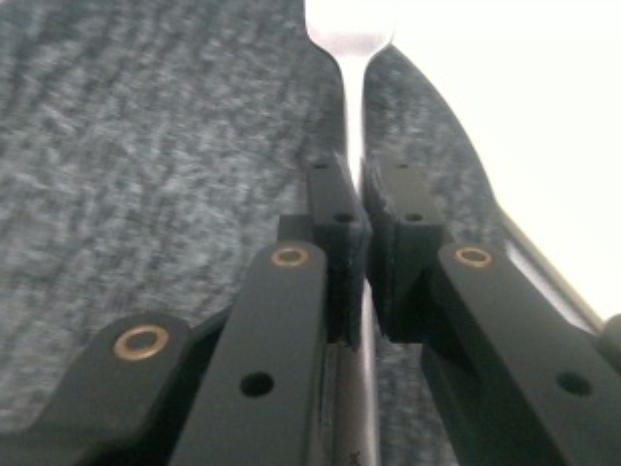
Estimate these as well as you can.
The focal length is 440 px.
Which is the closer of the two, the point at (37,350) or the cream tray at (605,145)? point at (37,350)
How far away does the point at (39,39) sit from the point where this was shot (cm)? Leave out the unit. 14.4
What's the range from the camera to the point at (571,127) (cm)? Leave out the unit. 18.4
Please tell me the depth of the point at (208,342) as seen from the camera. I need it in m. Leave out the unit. 0.071
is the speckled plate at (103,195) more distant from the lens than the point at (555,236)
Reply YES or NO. NO
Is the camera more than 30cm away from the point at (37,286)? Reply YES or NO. NO
